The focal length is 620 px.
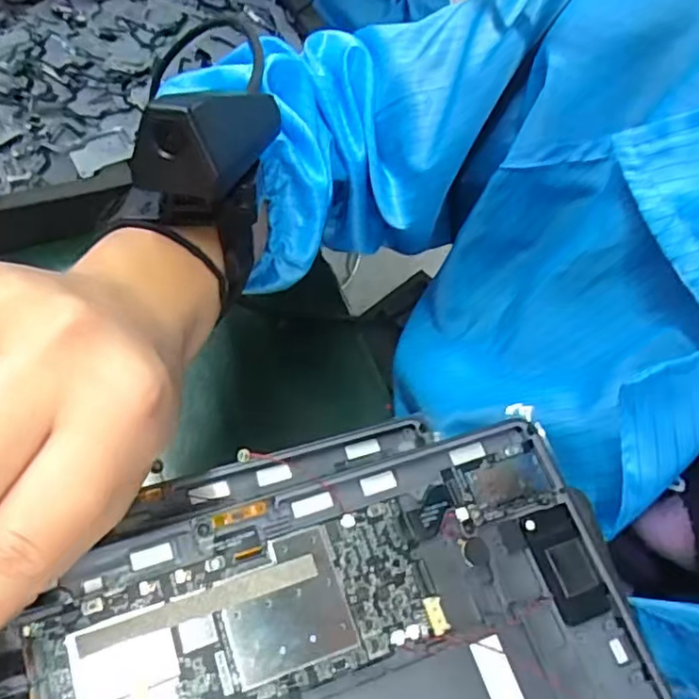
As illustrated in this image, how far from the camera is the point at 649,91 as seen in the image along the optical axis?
23.7 centimetres

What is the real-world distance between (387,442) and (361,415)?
169 millimetres

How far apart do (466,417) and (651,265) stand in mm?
98

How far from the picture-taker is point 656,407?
20.6cm

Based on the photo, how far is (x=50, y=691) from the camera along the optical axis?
0.166 m

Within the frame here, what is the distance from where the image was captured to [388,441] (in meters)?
0.246

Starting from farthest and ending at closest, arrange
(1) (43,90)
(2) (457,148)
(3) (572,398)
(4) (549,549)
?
(1) (43,90) > (2) (457,148) > (3) (572,398) > (4) (549,549)

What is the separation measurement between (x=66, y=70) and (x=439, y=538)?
1.438 ft

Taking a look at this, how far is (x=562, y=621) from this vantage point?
213 mm

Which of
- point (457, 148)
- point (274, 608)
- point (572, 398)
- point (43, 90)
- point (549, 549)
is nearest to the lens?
point (274, 608)

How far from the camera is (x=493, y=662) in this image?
0.664ft

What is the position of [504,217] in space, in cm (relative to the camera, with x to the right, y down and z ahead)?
(7.0, -6.1, 29.4)

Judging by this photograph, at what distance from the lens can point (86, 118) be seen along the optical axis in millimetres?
434

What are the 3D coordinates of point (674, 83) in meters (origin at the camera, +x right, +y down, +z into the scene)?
(0.112, -0.092, 0.228)

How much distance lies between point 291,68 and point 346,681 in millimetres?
248

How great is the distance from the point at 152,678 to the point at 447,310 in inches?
9.62

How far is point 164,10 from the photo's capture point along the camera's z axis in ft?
1.664

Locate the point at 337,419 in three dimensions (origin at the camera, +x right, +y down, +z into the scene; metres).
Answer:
(-0.010, 0.048, 0.411)

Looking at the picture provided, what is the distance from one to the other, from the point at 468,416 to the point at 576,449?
0.185 ft

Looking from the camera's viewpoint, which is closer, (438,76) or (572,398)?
(572,398)

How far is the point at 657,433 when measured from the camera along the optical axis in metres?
0.209

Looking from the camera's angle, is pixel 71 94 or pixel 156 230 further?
pixel 71 94
